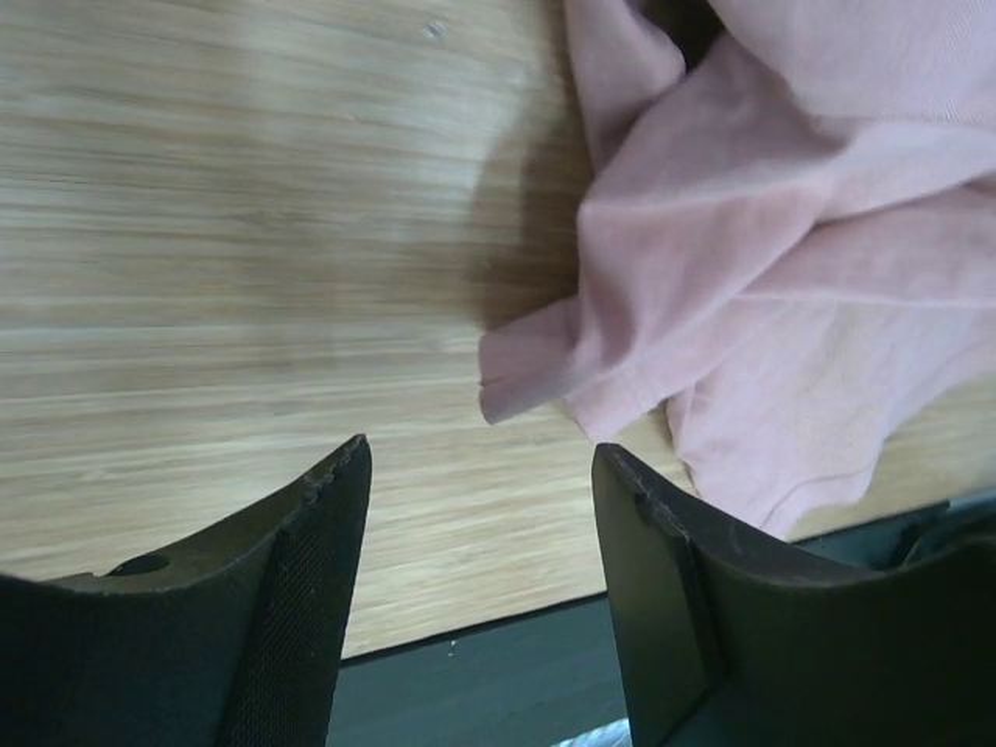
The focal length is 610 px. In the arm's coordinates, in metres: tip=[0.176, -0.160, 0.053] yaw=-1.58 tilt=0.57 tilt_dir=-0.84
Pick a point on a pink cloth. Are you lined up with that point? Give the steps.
Pink cloth: pixel (786, 221)
Where the gripper would land: (425, 376)
Gap right in the image ≈ 0.089 m
Gap up in the image ≈ 0.047 m
Image right, in the arm's axes = (cos(yaw), sin(yaw)) = (cos(-1.58), sin(-1.58)) = (-0.009, -1.000)
Image up, in the arm's axes = (-sin(yaw), cos(yaw)) = (1.000, -0.009)
Move = gap right · image right + gap up · image up = 0.089 · (-0.009, -1.000) + 0.047 · (1.000, -0.009) = (0.046, -0.089) m
Goal = tip + move = (0.176, -0.160) + (0.046, -0.089) = (0.222, -0.249) m
Length of the move = √(0.046² + (-0.089)²) = 0.100 m
Lined up (within 0.02 m)? 0.100 ≥ 0.02, so no
